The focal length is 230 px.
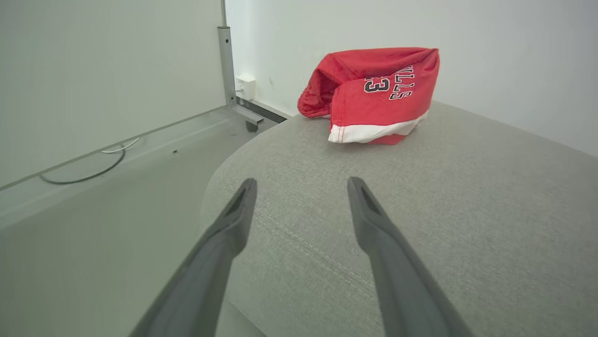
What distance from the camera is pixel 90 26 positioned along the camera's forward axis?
528 mm

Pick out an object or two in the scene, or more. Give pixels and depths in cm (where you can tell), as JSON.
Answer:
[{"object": "dark cable", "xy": [83, 179]}, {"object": "garment", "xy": [373, 91], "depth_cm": 28.9}]

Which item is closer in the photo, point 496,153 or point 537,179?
point 537,179

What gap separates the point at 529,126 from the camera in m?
0.525

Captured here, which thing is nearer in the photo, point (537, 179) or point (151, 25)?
point (537, 179)

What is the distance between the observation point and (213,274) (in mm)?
66

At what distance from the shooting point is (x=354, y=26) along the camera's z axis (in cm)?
66.2

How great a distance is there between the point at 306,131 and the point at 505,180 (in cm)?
25.8

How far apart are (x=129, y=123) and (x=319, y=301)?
790 millimetres

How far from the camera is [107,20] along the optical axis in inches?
21.61

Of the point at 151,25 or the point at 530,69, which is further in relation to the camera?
the point at 151,25

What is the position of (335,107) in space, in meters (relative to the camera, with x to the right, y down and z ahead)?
(0.050, -0.093, 0.293)

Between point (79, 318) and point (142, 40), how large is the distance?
70.0 centimetres

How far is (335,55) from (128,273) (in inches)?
21.73

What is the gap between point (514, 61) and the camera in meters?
0.491

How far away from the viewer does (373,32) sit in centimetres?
63.7

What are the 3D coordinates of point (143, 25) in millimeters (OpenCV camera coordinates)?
(-439, -438, 615)

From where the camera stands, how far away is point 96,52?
1.831ft
